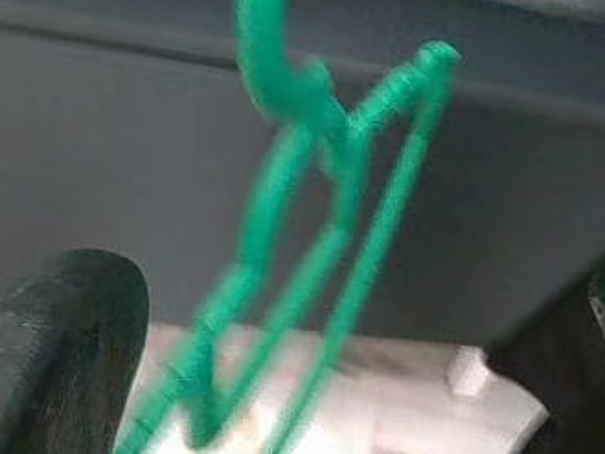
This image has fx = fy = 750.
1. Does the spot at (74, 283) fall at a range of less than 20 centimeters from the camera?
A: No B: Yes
B
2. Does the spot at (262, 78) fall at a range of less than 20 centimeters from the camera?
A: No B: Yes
B
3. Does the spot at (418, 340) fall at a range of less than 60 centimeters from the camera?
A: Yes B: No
B
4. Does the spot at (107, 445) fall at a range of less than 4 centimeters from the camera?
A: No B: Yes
A
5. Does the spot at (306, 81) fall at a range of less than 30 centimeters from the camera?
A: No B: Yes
B
